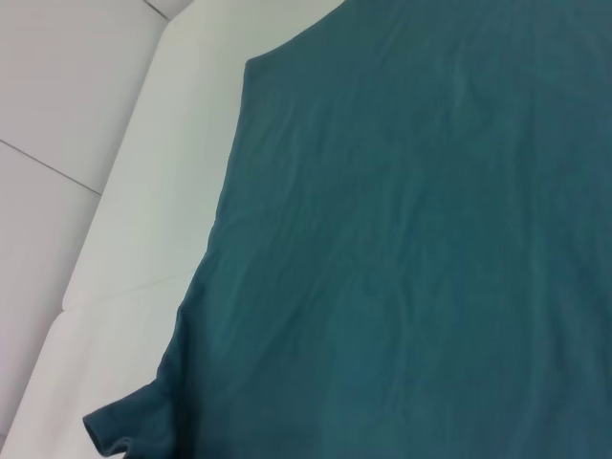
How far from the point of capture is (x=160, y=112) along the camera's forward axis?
2.948 feet

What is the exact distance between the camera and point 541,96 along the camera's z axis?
0.381 meters

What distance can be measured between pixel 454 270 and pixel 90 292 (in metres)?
0.554

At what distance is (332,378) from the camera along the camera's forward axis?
394 millimetres

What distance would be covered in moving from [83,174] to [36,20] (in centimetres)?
24.4

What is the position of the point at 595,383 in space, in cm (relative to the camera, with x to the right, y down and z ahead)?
(13.4, 7.2, 27.6)

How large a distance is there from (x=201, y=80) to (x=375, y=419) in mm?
619

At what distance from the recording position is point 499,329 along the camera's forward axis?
0.324m

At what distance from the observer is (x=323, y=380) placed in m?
0.398

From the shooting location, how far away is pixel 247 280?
20.45 inches

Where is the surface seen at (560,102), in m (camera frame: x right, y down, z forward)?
(0.157, -0.081, 0.367)

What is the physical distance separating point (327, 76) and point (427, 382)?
13.89 inches

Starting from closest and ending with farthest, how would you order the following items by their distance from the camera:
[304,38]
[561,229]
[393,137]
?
[561,229]
[393,137]
[304,38]

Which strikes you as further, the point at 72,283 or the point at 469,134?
the point at 72,283

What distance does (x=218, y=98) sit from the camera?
76.2 cm

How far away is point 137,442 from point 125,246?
0.354 metres

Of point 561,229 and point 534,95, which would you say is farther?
point 534,95

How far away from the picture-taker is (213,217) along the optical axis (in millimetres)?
623

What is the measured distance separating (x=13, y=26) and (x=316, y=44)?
51.1 cm

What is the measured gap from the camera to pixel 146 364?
1.899 feet

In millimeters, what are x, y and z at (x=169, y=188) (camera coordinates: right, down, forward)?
(-181, -55, 741)

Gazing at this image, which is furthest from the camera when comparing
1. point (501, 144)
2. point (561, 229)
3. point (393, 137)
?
point (393, 137)
